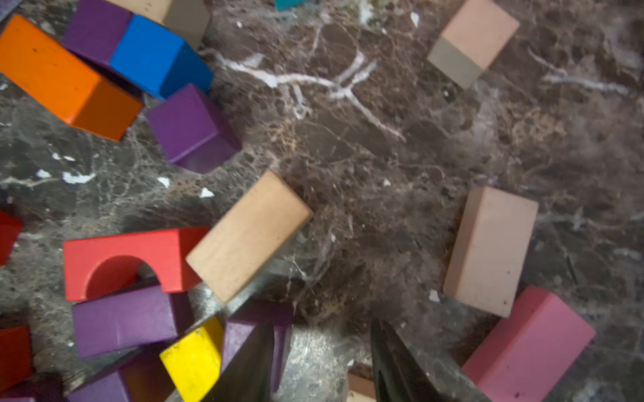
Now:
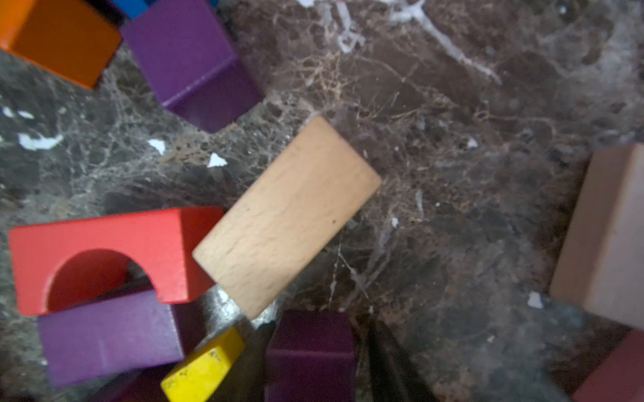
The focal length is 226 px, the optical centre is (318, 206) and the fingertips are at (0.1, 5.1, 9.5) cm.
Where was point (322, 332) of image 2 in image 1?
[274, 315]
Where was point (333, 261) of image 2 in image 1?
[289, 266]
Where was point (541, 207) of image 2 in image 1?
[436, 228]
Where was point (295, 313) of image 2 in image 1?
[256, 301]
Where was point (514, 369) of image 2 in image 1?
[420, 347]
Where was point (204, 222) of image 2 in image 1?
[194, 237]
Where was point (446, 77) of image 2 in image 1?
[368, 137]
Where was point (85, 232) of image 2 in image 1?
[114, 244]
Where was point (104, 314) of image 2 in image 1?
[123, 303]
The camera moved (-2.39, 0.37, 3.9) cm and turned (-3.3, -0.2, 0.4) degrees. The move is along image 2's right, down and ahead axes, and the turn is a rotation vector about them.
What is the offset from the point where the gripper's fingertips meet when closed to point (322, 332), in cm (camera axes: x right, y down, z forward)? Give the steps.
Same point in image 1: (274, 315)
Lens distortion: small
Without the rotation = (274, 315) rotated by (3.3, 0.2, -0.4) degrees = (277, 300)
Parallax in x = 277 − 322 = -45 px
Pixels from centre = 277 − 318 = -41 px
Depth = (focal length × move right − pixels from centre × move ahead) ÷ parallax = (226 × (-2.39) − (-41) × 3.9) ÷ (-45) = (-540.14 − (-159.9)) ÷ (-45) = -380.24 ÷ (-45) = 8.4 cm
Right of the camera ≈ 0.1 cm
Down from the camera ≈ 4.4 cm
From the fingertips = (right, down, depth) − fingertips = (0.1, 4.4, 8.4) − (0.1, 5.1, 9.5) = (0.0, -0.7, -1.1) cm
Would the fingertips close on that exact spot? maybe
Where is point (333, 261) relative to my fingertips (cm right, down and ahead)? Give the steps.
Same point in image 1: (289, 266)
Lens distortion: small
Without the rotation = (289, 266) rotated by (3.3, 0.2, -0.4) degrees = (291, 252)
Parallax in x = 291 − 333 = -42 px
Pixels from centre = 291 − 318 = -27 px
Depth = (focal length × move right − pixels from centre × move ahead) ÷ parallax = (226 × (-2.39) − (-27) × 3.9) ÷ (-42) = (-540.14 − (-105.3)) ÷ (-42) = -434.84 ÷ (-42) = 10.4 cm
Right of the camera ≈ 0.7 cm
Down from the camera ≈ 2.3 cm
From the fingertips = (right, down, depth) − fingertips = (0.7, 2.3, 10.4) − (0.1, 5.1, 9.5) = (0.6, -2.8, 0.9) cm
Would the fingertips close on that exact spot? no
